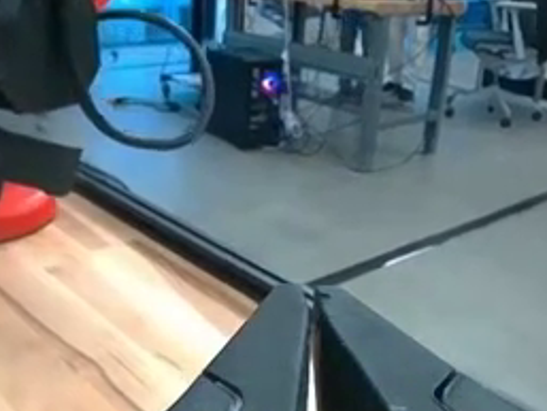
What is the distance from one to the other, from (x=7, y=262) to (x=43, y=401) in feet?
0.577

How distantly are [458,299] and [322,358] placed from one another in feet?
7.030

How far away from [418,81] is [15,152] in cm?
374.1

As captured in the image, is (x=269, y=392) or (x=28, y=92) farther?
(x=28, y=92)

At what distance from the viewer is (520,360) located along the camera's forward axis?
1.847m

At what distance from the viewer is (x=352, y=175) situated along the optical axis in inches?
122.90

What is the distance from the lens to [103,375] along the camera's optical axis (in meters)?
0.404

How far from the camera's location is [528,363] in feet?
6.033

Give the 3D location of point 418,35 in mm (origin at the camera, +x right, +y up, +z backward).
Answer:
(787, 928, -3807)

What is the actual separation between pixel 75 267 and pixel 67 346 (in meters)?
0.108

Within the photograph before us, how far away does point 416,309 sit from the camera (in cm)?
204.6

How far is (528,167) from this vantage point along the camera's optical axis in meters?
3.420

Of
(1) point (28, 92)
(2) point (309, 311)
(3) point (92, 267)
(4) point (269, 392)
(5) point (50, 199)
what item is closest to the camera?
(4) point (269, 392)

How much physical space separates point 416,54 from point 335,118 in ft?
1.855

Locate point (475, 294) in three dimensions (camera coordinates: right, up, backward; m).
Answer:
(0.627, -0.278, -2.167)

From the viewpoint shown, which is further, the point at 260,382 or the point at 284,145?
the point at 284,145

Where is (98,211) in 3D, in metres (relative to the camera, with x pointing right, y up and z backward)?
(-0.159, -0.006, -0.627)

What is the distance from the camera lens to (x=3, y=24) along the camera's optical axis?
30.2cm

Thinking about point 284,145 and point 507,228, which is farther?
point 284,145

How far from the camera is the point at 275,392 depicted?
7.1 cm

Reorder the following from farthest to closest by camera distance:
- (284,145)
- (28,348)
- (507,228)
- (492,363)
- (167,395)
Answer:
(284,145) > (507,228) > (492,363) > (28,348) > (167,395)

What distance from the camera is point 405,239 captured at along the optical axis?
2505mm
